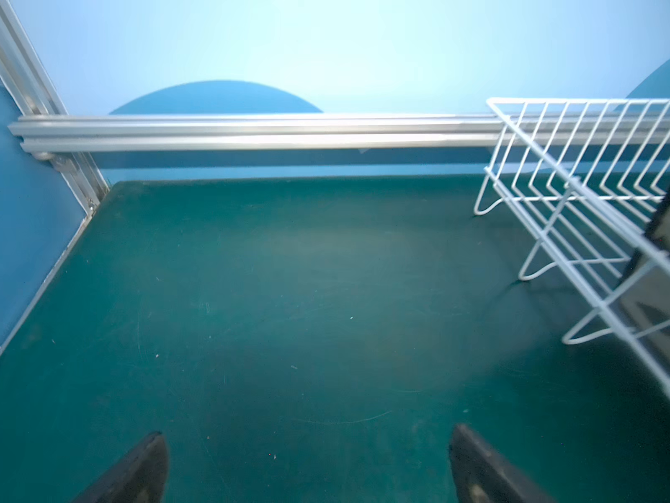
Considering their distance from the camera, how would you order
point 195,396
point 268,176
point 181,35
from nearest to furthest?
point 195,396 → point 181,35 → point 268,176

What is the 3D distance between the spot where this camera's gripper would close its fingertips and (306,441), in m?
0.118

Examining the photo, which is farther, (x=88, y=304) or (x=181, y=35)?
(x=181, y=35)

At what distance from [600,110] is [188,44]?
55.2 cm

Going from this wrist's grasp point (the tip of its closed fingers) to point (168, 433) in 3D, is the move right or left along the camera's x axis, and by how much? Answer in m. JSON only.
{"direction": "left", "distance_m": 0.108}

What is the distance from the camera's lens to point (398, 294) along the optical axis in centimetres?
29.1

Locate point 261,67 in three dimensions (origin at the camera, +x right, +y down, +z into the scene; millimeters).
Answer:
(-92, -206, 353)

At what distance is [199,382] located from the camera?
205 mm

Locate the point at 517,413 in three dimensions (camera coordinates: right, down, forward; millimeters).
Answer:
(140, 118, 224)

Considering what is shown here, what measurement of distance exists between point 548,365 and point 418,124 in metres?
0.277

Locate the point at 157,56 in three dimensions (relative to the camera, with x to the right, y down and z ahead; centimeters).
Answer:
(-20.9, -21.1, 32.7)

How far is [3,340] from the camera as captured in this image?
0.247 metres

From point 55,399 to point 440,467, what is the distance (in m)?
0.290

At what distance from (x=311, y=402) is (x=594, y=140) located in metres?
0.468

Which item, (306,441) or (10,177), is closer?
(306,441)

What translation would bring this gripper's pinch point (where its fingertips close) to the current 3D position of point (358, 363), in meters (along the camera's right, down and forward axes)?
(0.030, 0.030, 0.144)

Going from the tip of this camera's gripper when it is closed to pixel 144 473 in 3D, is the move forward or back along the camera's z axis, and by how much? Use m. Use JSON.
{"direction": "back", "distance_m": 0.021}

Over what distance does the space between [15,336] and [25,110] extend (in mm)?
264

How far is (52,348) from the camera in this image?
0.693 ft

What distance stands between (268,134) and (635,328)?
37.1 centimetres

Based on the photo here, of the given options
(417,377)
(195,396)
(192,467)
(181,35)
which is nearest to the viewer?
(192,467)

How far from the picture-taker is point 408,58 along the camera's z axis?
14.77 inches

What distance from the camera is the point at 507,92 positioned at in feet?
1.379

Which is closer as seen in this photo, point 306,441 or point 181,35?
point 306,441

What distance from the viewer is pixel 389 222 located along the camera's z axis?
37.0cm

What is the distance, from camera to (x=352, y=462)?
18.3 centimetres

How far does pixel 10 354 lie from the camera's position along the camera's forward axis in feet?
0.671
